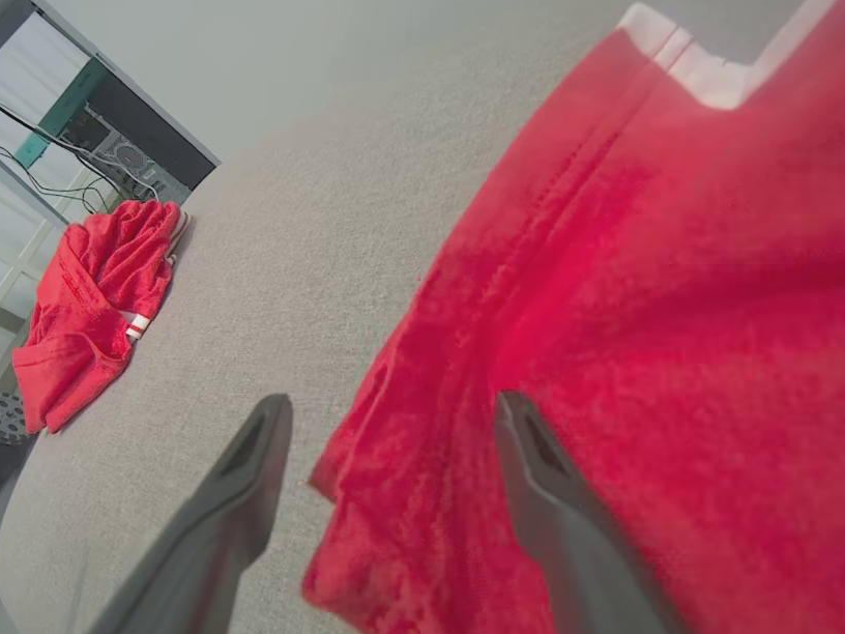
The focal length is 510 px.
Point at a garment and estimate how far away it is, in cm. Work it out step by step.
Pixel: (109, 271)
Edges: (30, 432), (146, 201)
Apparent size = √((146 - 30)² + (432 - 201)²) = 258 px
Real size ≈ 20.8 cm
Depth = focal length × real size / apparent size = 510 × 20.8 / 258 = 41.1 cm
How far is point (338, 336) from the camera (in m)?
0.217
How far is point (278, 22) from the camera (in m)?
0.684
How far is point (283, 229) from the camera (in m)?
0.322
